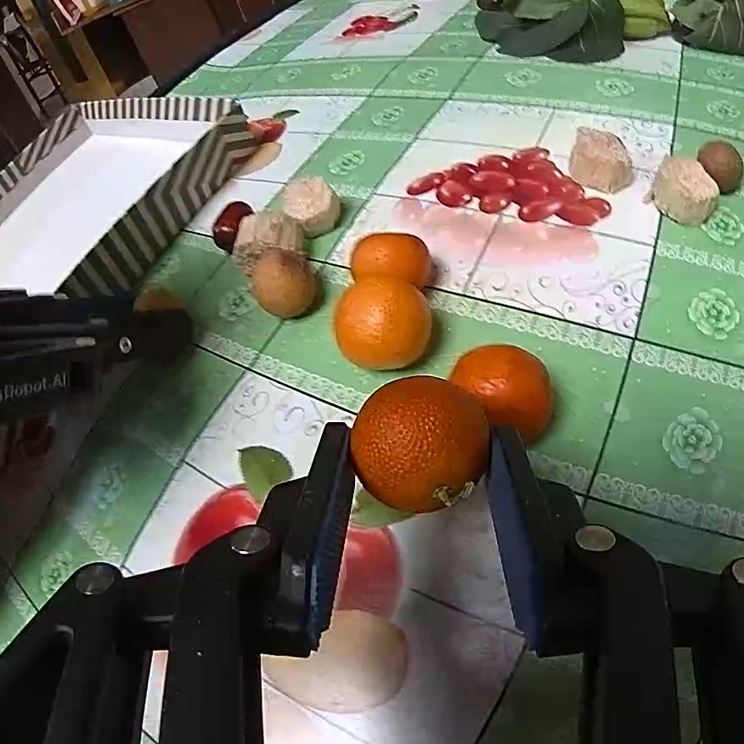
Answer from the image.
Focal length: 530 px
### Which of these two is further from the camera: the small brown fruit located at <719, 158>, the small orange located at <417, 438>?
The small brown fruit

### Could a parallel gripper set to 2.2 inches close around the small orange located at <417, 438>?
Yep

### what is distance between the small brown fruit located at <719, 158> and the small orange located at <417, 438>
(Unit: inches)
7.4 inches

